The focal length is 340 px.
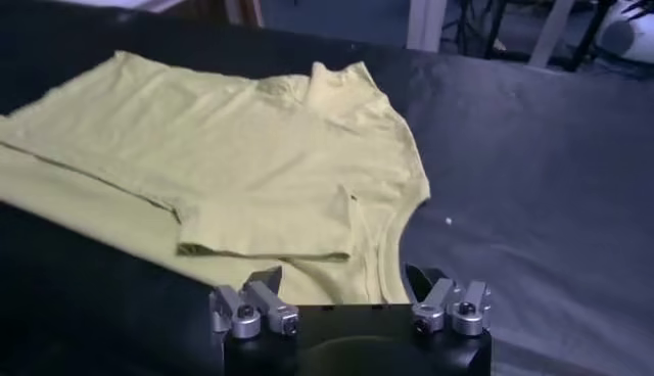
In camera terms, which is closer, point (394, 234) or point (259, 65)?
point (394, 234)

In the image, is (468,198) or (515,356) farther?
(468,198)

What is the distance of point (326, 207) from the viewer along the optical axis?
0.376 metres

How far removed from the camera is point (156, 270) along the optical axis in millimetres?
335

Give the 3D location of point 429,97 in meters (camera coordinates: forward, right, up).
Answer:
(0.532, 0.159, 0.152)

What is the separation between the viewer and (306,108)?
519 millimetres

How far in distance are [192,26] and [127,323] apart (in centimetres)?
72.7

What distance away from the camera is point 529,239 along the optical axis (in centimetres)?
34.0

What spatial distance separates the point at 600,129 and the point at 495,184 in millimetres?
203

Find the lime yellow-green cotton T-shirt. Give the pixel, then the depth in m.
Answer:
(235, 174), 0.420 m

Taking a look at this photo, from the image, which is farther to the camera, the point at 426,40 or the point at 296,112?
the point at 426,40

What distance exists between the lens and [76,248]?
1.175 ft

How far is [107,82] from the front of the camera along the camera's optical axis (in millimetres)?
611

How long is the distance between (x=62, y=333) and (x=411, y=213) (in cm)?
34.9

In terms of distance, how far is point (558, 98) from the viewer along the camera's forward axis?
0.514 meters

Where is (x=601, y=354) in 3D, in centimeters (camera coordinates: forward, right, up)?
(26.2, 21.4, -12.6)

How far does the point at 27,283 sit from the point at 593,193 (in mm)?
609

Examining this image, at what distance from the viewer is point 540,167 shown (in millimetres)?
412
